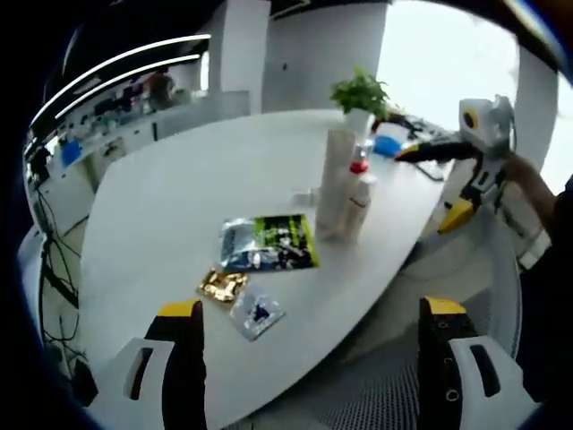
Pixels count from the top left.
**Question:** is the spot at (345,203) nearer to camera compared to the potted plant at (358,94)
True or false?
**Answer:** true

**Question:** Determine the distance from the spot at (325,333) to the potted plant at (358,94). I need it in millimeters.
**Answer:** about 1067 mm

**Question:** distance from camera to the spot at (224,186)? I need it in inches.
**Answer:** about 16.9 in

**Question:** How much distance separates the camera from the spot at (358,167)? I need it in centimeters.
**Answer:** about 27.0 cm

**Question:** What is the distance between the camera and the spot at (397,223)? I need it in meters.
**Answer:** about 0.380 m

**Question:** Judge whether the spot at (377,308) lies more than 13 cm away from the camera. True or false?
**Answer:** true

